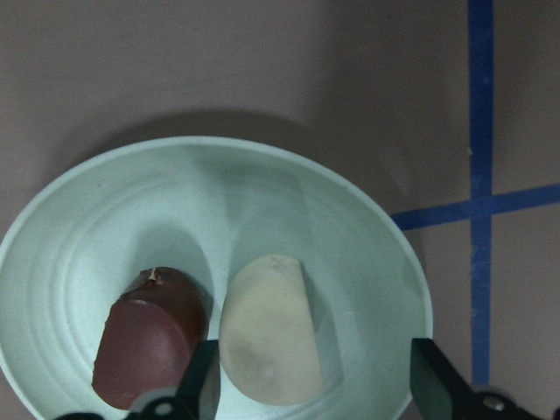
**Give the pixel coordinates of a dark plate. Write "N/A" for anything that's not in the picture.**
N/A

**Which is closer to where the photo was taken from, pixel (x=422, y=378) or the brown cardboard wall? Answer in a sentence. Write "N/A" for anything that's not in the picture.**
N/A

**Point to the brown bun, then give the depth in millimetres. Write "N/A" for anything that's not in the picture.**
(x=150, y=351), 165 millimeters

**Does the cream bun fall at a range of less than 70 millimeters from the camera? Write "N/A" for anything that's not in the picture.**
No.

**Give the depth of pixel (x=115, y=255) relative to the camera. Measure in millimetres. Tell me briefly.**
Close to 191 millimeters.

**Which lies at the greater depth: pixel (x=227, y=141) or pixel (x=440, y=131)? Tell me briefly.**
Looks like pixel (x=440, y=131).

